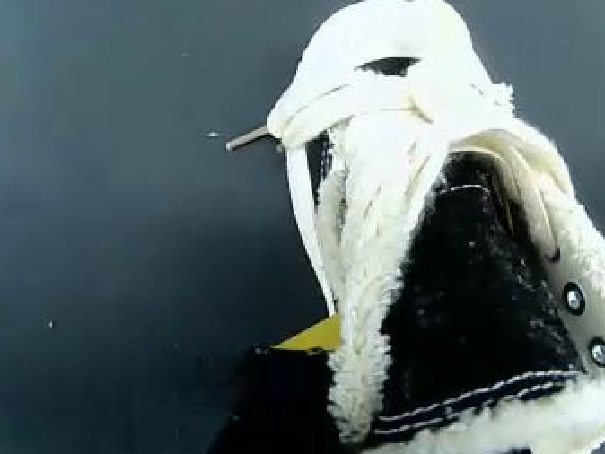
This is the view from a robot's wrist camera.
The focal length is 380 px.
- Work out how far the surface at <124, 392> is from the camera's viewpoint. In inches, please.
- Around 6.1in.
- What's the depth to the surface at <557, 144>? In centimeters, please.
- That's 17.5cm.
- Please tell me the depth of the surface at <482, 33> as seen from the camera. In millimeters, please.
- 186mm from the camera.
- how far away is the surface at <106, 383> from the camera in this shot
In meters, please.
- Looks like 0.154m.
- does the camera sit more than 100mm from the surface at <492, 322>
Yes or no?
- no
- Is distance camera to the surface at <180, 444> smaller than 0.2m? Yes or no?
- yes
